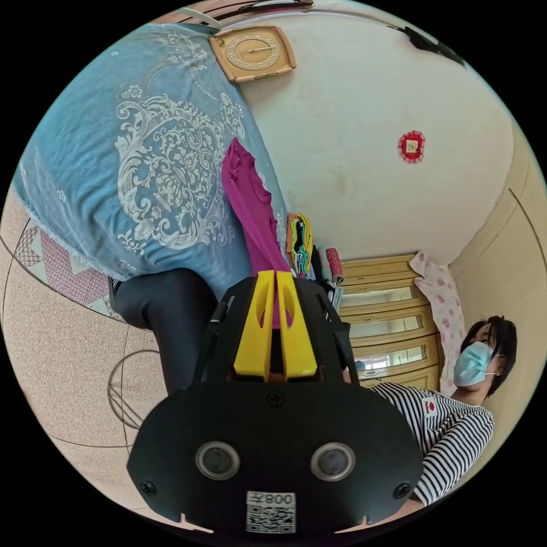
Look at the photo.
Q: For this image, determine the depth of the spot at pixel [297, 184]. Report lengths in cm. Answer in JSON.
A: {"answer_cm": 122.0}
Q: For this image, determine the depth of the spot at pixel [306, 176]. Report lengths in cm. Answer in JSON.
A: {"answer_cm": 113.9}
Q: For this image, determine the depth of the spot at pixel [218, 367]. Report lengths in cm. Answer in JSON.
A: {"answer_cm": 6.0}
